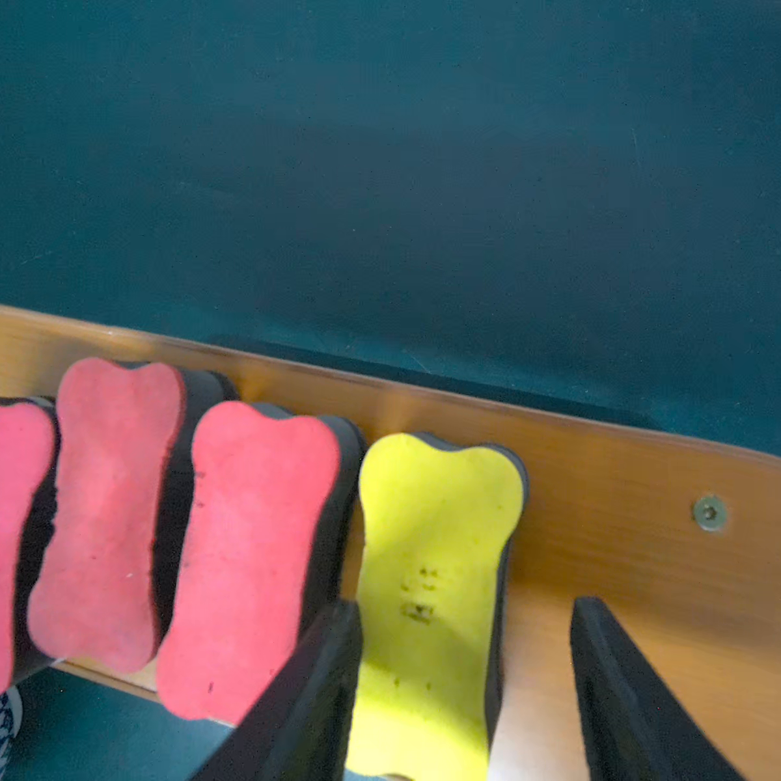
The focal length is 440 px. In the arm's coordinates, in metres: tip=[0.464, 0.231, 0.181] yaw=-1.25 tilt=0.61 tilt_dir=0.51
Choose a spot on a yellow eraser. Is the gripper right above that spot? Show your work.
Yellow eraser: at (433, 542)
Where the gripper would land: (473, 634)
Gap right in the picture ≈ -0.009 m
Gap up in the picture ≈ 0.018 m
Picture right, in the arm's axes = (cos(yaw), sin(yaw)) = (cos(-1.25), sin(-1.25)) = (0.315, -0.949)
Picture up, in the arm's axes = (-sin(yaw), cos(yaw)) = (0.949, 0.315)
Move = gap right · picture right + gap up · picture up = -0.009 · (0.315, -0.949) + 0.018 · (0.949, 0.315) = (0.014, 0.014) m
Goal = tip + move = (0.464, 0.231) + (0.014, 0.014) = (0.478, 0.245) m
Distance to move = √(0.014² + 0.014²) = 0.01980 m
Lined up (within 0.02 m)? 0.01980 < 0.02, so yes
